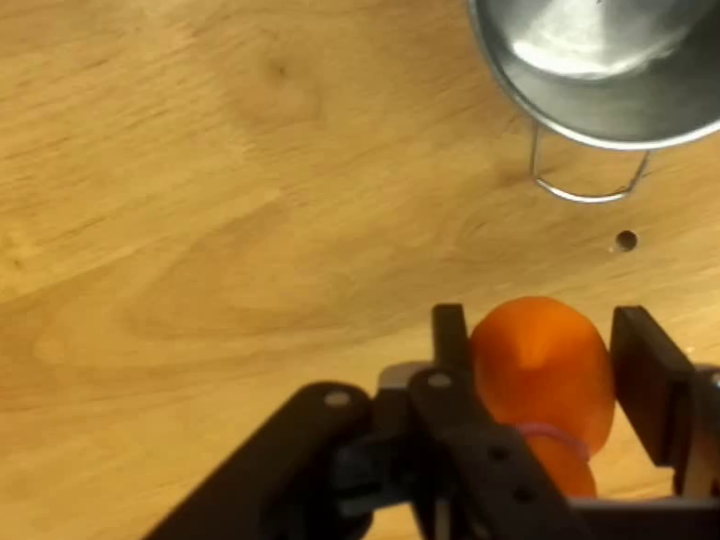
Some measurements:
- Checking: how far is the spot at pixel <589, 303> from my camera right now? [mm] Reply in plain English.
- Looks like 285 mm.
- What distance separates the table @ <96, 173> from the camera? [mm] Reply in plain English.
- Estimated at 275 mm.
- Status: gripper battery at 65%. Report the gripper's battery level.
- The gripper's battery is at 65%.
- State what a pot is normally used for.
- Cooking or holding food
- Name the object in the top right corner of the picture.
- It is a shiny metal pot with a wire handle.
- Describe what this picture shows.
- A dark robotic gripper holds an orange object above a light wooden surface, with a shiny metal pot in the upper right corner.
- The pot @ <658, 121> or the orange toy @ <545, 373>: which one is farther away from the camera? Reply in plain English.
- the pot
